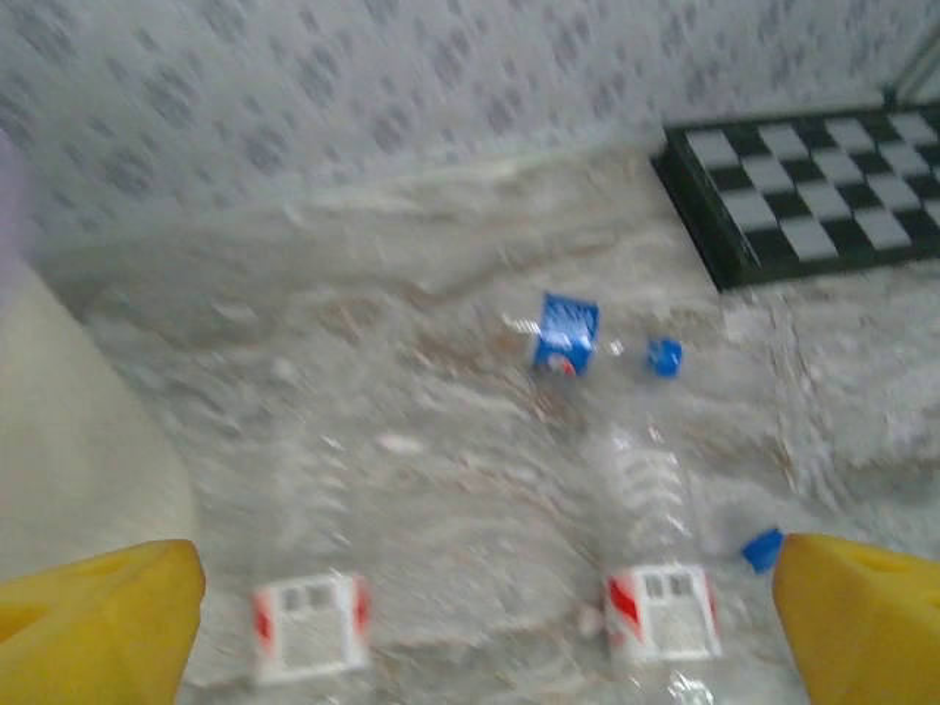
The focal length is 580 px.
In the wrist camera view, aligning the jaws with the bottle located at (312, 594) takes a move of 94 millimeters left and 185 millimeters down.
